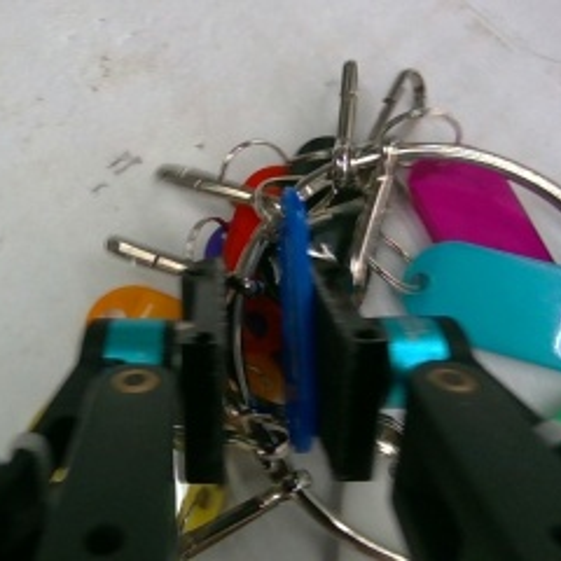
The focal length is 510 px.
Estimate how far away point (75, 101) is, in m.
0.145
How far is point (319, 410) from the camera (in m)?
0.084
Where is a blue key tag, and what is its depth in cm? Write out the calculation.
Location: (543, 312)
Opposite edges: (509, 354), (536, 259)
Size in the image = sqrt((536 - 509)^2 + (354 - 259)^2) = 99 px
Physical size ≈ 2.1 cm
Distance from the camera = focal length * physical size / size in the image = 510 * 2.1 / 99 = 10.8 cm
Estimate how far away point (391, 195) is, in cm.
12.3
